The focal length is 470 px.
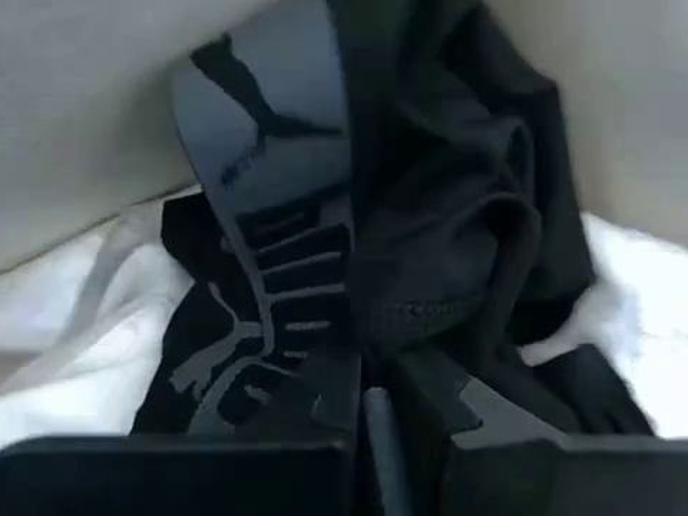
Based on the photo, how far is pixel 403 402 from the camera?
81mm

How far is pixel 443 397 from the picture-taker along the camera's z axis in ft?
0.220

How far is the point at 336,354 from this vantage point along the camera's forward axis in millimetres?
80

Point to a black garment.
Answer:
[442,215]

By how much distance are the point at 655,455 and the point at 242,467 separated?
3.0 cm

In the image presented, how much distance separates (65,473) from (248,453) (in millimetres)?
14

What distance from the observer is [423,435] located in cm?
7.2

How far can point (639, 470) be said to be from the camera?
36 mm

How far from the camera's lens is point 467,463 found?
0.181ft

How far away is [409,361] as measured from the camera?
0.080 meters

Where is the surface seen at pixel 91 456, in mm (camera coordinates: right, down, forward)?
(-19, 15, 33)

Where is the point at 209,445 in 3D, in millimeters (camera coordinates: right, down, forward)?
(-10, 14, 35)

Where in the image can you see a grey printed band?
(271, 159)

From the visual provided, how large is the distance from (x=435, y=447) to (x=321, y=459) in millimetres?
38

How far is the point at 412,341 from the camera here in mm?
88
